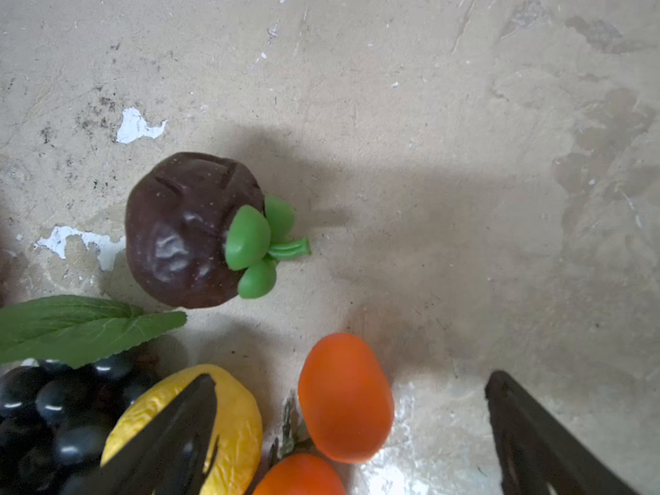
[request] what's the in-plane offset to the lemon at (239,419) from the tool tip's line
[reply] 4.5 cm left / 3.8 cm down
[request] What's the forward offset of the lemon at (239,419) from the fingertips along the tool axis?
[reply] about 1.6 cm
